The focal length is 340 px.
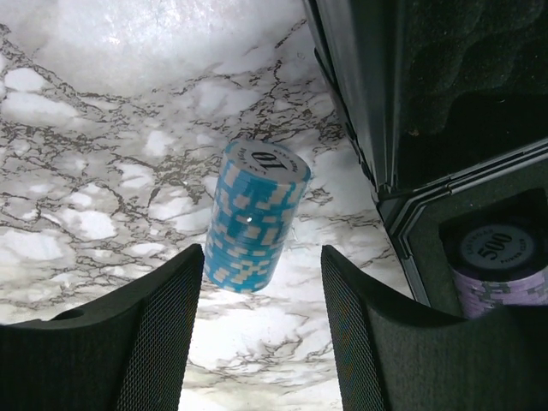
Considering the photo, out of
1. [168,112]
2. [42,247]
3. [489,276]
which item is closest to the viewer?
[489,276]

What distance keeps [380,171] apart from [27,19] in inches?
5.97

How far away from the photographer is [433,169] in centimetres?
11.2

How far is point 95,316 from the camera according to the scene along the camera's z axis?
0.238ft

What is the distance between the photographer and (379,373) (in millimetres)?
68

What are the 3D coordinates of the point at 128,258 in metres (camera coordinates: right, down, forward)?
(-0.093, 0.030, 0.210)

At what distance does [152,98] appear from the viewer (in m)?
0.153

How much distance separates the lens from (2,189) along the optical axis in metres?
0.180

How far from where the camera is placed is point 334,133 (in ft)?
0.539

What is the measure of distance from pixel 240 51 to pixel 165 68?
0.034 metres

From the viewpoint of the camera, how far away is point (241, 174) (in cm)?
13.5

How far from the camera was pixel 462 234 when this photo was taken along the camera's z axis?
0.151 m

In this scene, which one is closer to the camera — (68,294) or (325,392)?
(68,294)

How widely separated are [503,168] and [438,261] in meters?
0.045

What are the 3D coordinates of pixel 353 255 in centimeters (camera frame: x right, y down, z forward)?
(4.8, 2.9, 21.1)

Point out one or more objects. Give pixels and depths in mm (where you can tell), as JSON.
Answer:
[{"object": "marble desk", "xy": [94, 171], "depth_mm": 174}, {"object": "open black briefcase", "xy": [360, 103]}]

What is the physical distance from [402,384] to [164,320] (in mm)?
67

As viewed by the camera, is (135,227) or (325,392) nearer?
(135,227)
